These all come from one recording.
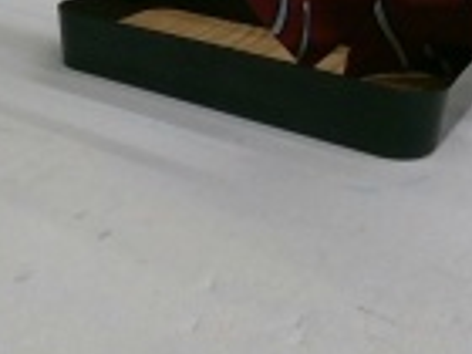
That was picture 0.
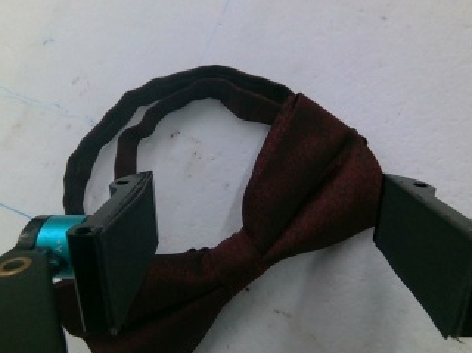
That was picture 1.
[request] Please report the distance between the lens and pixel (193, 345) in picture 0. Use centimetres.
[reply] 19.5 cm
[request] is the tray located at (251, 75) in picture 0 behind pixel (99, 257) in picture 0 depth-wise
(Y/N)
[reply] Y
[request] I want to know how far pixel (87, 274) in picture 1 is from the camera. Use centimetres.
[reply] 6.6 cm
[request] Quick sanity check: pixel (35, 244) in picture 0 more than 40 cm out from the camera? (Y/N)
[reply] N
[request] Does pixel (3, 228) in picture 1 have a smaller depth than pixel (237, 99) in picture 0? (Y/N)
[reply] Y
